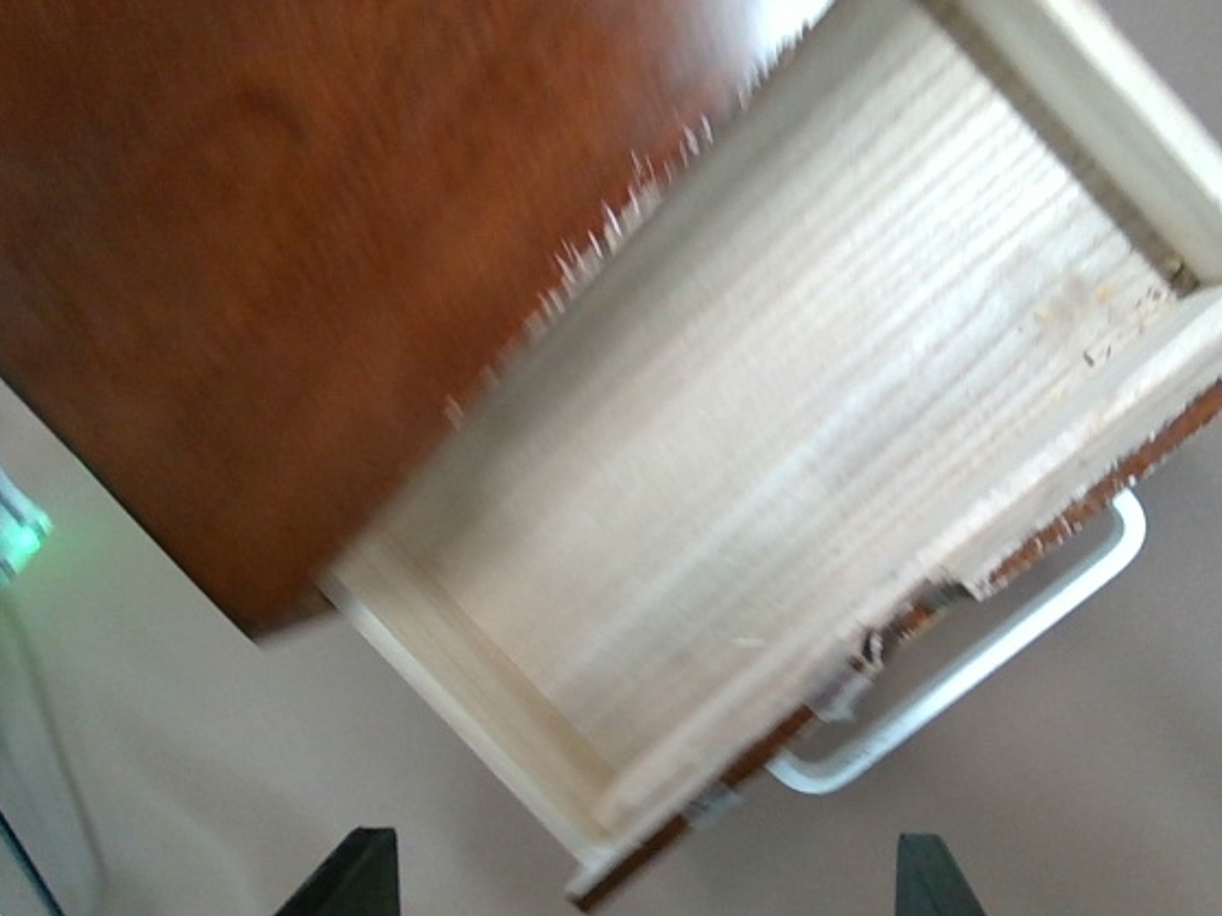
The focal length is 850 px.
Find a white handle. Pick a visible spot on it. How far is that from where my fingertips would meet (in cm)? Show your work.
Where the fingertips would meet: pixel (648, 854), depth ≈ 16.4 cm
White handle: pixel (829, 774), depth ≈ 32.7 cm
Ahead = object depth - fingertip depth = 32.7 - 16.4 = 16.3 cm
Right of the fingertips ≈ 6.0 cm
Down from the fingertips ≈ 3.1 cm
Straight-line distance = √(ahead² + right² + down²) = √(16.3² + 6.0² + 3.1²) = 17.6 cm
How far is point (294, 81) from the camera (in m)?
0.255
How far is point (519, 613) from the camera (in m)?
0.367
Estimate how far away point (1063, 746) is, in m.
0.450
